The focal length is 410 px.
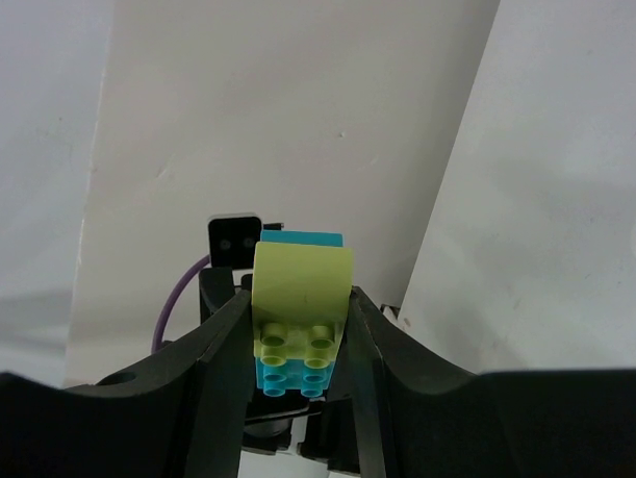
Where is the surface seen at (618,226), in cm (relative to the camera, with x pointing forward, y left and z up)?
(29.2, -21.5, 0.9)

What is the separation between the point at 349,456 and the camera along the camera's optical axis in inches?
16.32

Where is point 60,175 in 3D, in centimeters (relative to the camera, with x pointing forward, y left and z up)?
(70.8, 44.8, 11.1)

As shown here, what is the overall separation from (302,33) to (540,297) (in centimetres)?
50.9

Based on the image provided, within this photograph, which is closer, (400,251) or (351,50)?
(351,50)

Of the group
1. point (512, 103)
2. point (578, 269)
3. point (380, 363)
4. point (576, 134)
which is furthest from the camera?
point (512, 103)

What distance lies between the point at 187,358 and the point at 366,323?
0.045 meters

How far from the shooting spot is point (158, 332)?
33.9 centimetres

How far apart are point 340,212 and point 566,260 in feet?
1.369

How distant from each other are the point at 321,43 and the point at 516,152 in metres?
0.355

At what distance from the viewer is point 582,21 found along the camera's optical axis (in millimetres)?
389

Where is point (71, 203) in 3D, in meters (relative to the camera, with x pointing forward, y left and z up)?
(0.722, 0.437, 0.063)

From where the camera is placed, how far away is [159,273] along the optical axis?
70.7 centimetres

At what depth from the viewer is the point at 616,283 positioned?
0.283 metres

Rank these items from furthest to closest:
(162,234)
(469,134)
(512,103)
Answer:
(162,234) → (469,134) → (512,103)

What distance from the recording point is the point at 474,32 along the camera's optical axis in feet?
2.143

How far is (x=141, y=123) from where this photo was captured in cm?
64.0

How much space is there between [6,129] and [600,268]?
0.850 metres

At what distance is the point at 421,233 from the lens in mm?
736

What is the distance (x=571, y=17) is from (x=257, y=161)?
45.3 centimetres

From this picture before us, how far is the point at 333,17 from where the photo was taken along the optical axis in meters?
0.632

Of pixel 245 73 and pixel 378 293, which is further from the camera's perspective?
pixel 378 293

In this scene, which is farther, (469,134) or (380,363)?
(469,134)
